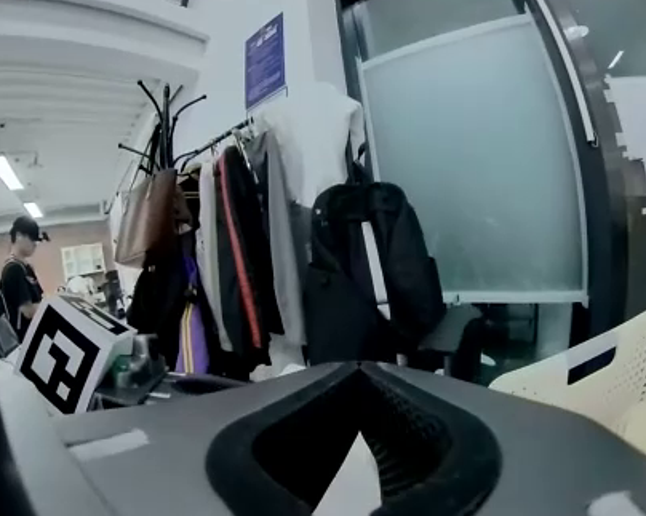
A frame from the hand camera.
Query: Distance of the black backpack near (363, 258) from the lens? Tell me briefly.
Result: Estimated at 58.3 centimetres.
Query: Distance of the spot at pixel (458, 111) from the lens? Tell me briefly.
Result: Estimated at 82.3 centimetres.
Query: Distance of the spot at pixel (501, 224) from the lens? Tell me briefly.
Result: Estimated at 81.7 centimetres.
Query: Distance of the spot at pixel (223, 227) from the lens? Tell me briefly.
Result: Estimated at 74.7 centimetres.
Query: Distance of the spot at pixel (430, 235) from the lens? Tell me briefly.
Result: Estimated at 101.6 centimetres.
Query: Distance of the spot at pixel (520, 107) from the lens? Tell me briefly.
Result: Estimated at 66.3 centimetres.
